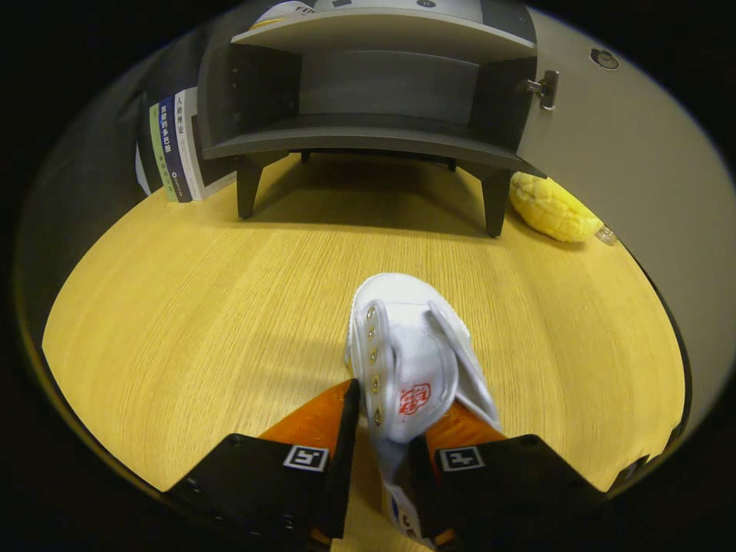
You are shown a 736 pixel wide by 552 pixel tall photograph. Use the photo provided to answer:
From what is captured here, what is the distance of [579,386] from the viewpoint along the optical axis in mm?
147

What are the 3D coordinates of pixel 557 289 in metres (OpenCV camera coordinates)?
(0.223, 0.016, 0.236)

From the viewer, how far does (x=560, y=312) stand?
0.211 m

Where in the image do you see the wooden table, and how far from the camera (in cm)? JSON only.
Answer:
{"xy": [197, 307], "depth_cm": 20.7}

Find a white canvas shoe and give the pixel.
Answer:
(402, 353)

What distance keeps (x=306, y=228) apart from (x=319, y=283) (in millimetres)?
103

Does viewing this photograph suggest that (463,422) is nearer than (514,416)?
Yes

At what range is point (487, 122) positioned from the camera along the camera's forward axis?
0.302 metres

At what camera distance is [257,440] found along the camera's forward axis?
0.068 meters

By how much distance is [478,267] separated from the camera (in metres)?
0.258

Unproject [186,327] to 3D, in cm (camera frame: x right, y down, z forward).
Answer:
(-17.4, 5.3, 18.9)

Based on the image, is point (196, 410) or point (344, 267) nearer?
point (196, 410)

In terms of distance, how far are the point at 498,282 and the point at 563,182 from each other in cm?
13.9

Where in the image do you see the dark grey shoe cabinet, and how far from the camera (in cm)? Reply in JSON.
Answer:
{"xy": [373, 100], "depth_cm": 36.6}

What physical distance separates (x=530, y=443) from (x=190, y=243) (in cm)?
40.0

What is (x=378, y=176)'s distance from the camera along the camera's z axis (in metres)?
0.417

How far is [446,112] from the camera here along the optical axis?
14.63 inches

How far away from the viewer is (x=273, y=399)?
0.151 meters

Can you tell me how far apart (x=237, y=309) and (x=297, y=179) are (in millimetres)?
306
